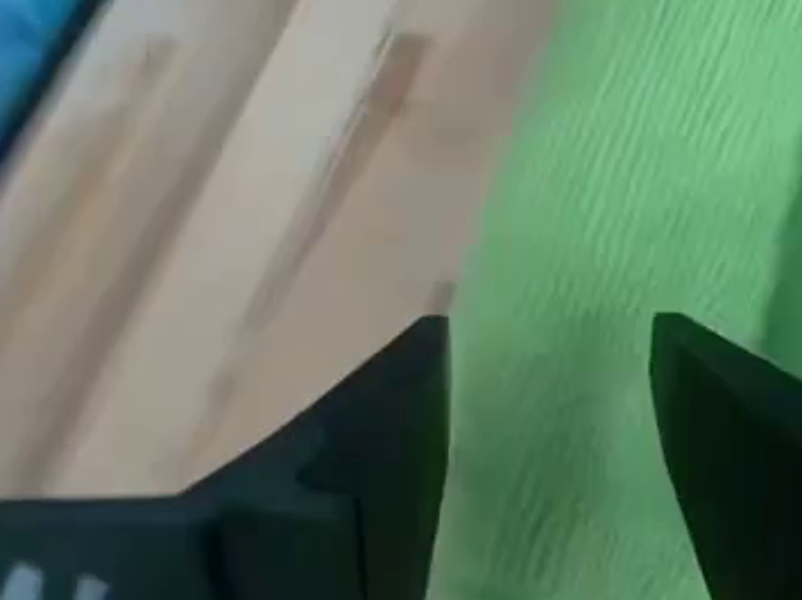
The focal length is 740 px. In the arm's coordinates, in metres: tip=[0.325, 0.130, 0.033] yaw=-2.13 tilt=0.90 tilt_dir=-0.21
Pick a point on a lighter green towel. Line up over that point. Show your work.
Lighter green towel: at (689, 198)
Going straight down, the gripper lands at: (578, 361)
Offset right in the picture ≈ 0.020 m
Offset up in the picture ≈ 0.028 m
Picture right, in the arm's axes = (cos(yaw), sin(yaw)) = (cos(-2.13), sin(-2.13)) = (-0.531, -0.848)
Picture up, in the arm's axes = (-sin(yaw), cos(yaw)) = (0.848, -0.531)
Move = offset right × picture right + offset up × picture up = 0.020 × (-0.531, -0.848) + 0.028 × (0.848, -0.531) = (0.013, -0.032) m
Goal = tip + move = (0.325, 0.130) + (0.013, -0.032) = (0.338, 0.098) m
Length of the move = √(0.013² + (-0.032)²) = 0.035 m
Lined up to begin with (within 0.02 m)? 0.035 ≥ 0.02, so no
